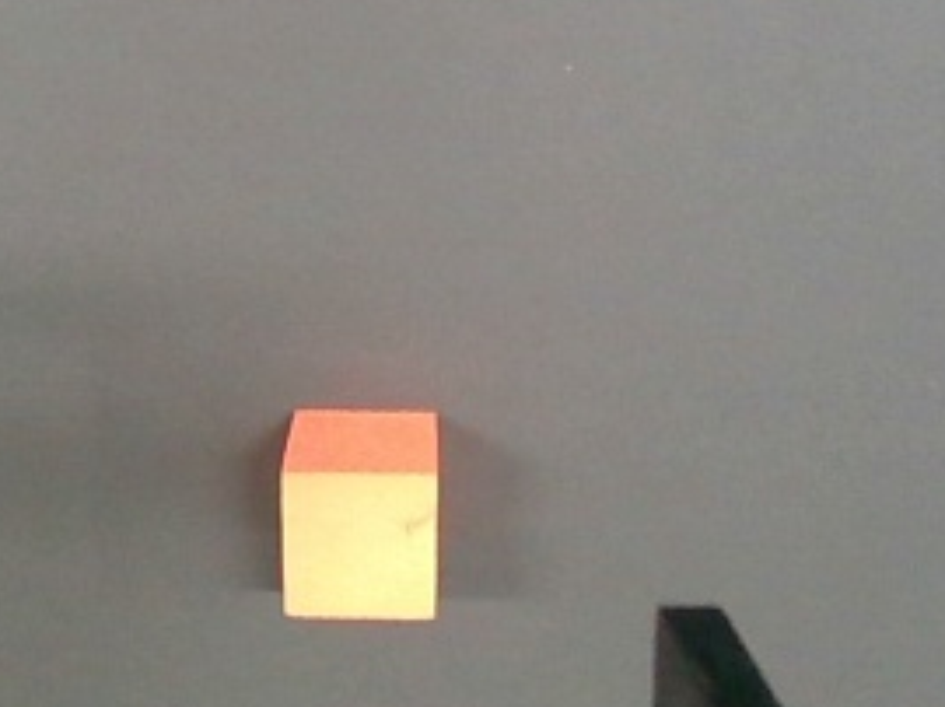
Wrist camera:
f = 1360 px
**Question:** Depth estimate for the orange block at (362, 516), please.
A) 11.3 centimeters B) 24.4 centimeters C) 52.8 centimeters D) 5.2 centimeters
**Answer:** C) 52.8 centimeters

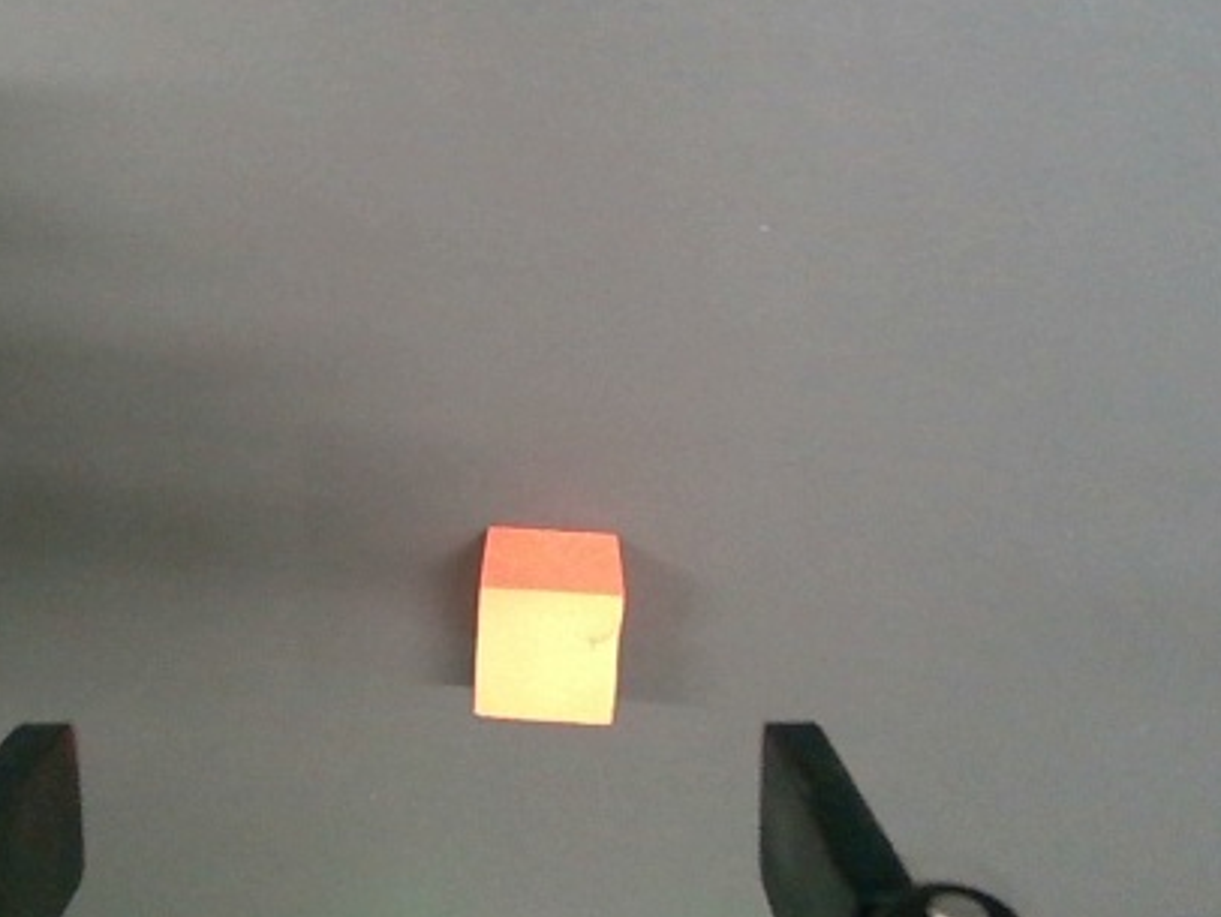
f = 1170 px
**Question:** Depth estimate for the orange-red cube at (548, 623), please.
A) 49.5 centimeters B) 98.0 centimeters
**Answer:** A) 49.5 centimeters

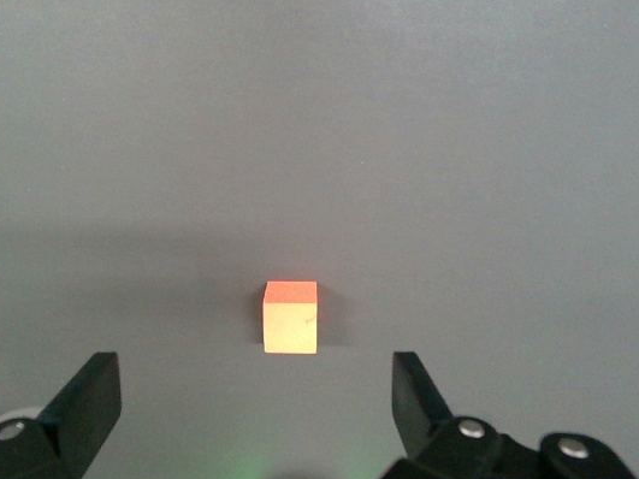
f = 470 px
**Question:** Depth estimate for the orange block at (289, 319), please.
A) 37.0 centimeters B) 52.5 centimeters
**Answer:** B) 52.5 centimeters

